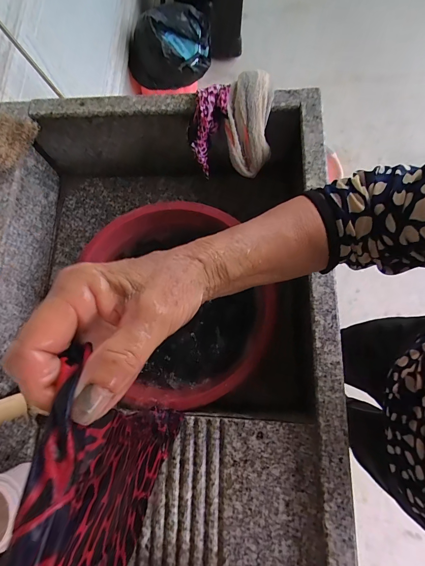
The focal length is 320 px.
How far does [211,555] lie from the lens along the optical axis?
1.434 ft

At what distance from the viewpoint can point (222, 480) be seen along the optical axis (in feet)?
1.50

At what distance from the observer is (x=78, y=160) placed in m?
0.72

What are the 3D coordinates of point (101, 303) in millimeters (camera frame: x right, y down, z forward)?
(-56, 10, 161)

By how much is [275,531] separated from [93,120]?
2.411 feet

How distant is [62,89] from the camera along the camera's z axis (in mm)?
802

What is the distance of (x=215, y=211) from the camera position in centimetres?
60.3

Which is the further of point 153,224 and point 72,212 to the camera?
point 72,212

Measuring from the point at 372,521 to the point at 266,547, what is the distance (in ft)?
2.88

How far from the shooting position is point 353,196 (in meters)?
0.26

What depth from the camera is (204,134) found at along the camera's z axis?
0.56 metres

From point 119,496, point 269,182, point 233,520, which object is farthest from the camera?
point 269,182

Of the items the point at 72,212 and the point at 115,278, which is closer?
the point at 115,278

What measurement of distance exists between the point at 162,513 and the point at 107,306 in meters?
0.44

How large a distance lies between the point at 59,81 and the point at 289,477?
96.5cm

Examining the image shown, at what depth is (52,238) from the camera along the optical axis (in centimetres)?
74.6

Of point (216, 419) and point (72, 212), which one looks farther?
point (72, 212)

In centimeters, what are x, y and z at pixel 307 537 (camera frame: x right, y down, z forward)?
(12.4, 33.2, 41.5)

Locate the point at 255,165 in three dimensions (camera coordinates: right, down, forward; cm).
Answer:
(8.2, -22.2, 60.2)

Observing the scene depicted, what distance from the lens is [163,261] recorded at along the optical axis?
0.18 m

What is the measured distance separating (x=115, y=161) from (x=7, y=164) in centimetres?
24.8

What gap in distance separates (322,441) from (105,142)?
67.2 centimetres

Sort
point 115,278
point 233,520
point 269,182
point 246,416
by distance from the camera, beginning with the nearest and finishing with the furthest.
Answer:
point 115,278
point 233,520
point 246,416
point 269,182
